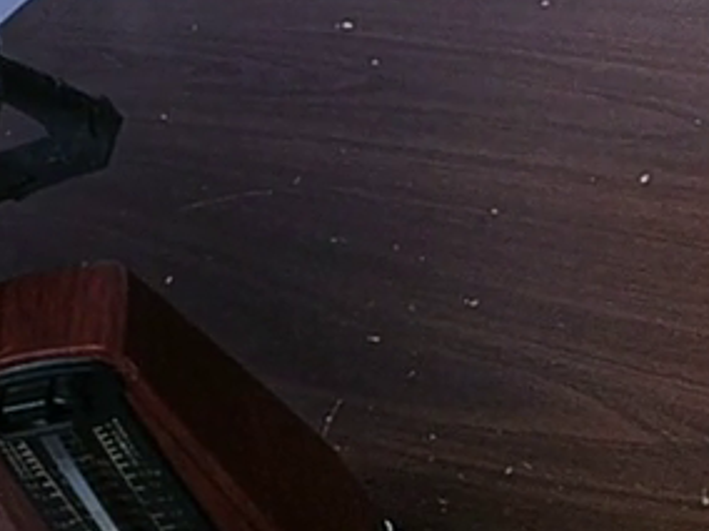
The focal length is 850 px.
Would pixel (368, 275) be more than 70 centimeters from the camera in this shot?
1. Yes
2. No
2.

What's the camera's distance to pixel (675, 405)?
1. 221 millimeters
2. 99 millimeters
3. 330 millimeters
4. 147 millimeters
3.

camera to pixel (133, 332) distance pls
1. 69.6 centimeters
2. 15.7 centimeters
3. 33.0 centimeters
2.

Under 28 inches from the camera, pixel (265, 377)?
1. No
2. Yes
2.

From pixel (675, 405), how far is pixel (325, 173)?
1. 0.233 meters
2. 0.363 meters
1.

